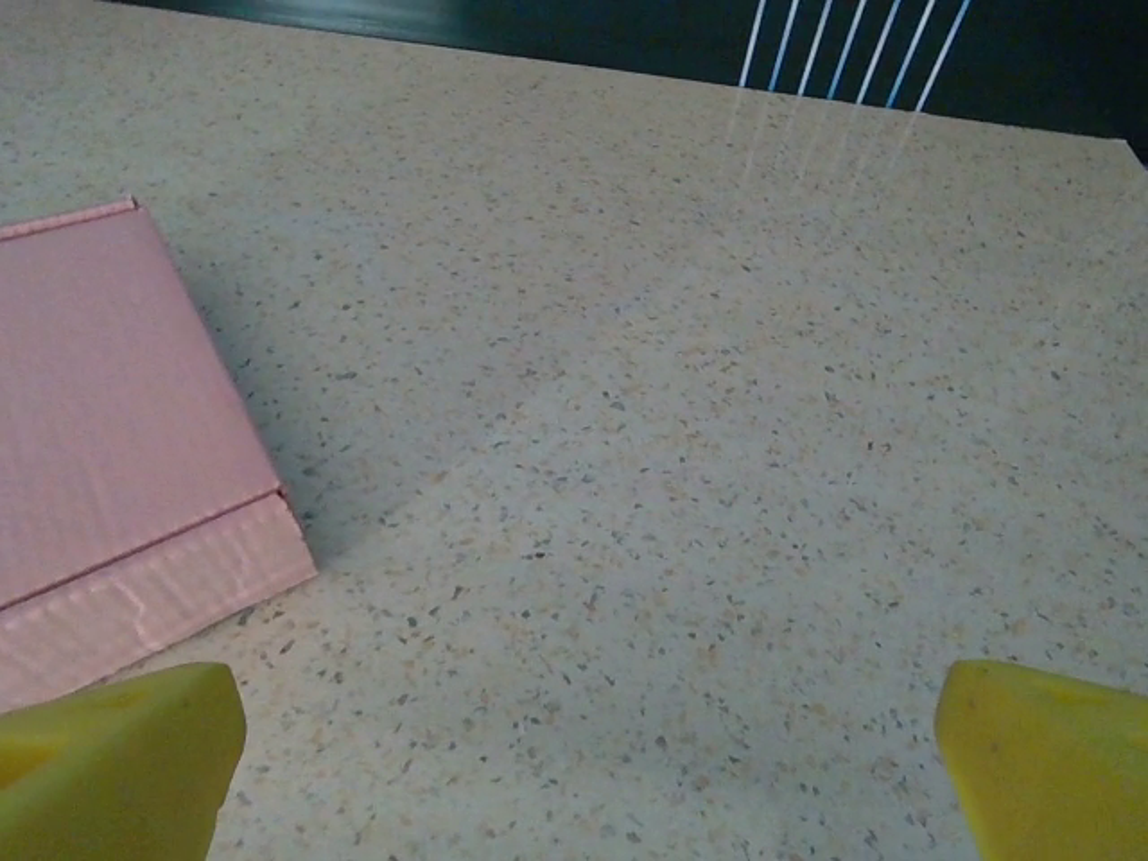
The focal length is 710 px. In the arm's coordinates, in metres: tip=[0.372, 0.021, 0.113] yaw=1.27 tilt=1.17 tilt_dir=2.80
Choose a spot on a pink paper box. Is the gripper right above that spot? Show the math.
Pink paper box: at (149, 524)
Spot straight below the gripper: (548, 851)
Offset right in the image ~ -0.102 m
Offset up in the image ~ 0.062 m
Image right, in the arm's axes = (cos(yaw), sin(yaw)) = (cos(1.27), sin(1.27)) = (0.296, 0.955)
Image up, in the arm's axes = (-sin(yaw), cos(yaw)) = (-0.955, 0.296)
Move = offset right * image right + offset up * image up = -0.102 * (0.296, 0.955) + 0.062 * (-0.955, 0.296) = (-0.089, -0.079) m
New position = tip + move = (0.372, 0.021) + (-0.089, -0.079) = (0.283, -0.058) m
Length of the move = sqrt((-0.089)**2 + (-0.079)**2) = 0.119 m
Lined up (within 0.02 m)? 0.119 >= 0.02, so no
